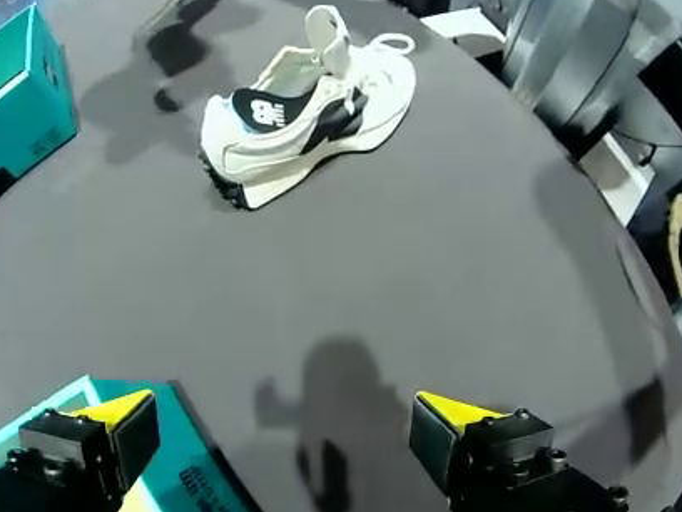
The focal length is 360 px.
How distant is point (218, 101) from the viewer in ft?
0.899

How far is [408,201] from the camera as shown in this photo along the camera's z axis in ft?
1.277

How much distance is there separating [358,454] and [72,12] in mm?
1116

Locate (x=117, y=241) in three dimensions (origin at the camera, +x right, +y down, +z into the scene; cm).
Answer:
(-25.1, -1.9, 34.4)

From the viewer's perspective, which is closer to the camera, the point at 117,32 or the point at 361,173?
the point at 361,173

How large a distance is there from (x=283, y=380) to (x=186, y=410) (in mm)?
100

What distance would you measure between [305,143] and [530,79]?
681mm

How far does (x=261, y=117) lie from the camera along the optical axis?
0.308 m

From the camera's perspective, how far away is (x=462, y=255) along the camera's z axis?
37.1cm

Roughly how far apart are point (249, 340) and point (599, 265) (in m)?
0.450

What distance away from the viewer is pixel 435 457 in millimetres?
87

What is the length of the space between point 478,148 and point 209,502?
19.12 inches

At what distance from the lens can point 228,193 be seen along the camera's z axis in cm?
35.8

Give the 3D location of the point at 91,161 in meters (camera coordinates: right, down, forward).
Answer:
(-0.334, -0.134, 0.381)

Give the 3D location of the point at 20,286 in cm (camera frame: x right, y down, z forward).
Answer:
(-40.1, 3.4, 30.9)

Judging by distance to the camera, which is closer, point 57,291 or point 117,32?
point 57,291

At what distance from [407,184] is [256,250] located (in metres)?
0.184

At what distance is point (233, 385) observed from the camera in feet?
0.997

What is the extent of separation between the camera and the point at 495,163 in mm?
423

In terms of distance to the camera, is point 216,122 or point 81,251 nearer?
point 216,122

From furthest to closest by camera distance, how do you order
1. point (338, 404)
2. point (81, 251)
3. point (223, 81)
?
point (223, 81) > point (81, 251) > point (338, 404)

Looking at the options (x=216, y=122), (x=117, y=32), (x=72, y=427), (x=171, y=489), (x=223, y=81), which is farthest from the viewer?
(x=117, y=32)

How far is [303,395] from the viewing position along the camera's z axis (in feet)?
1.008
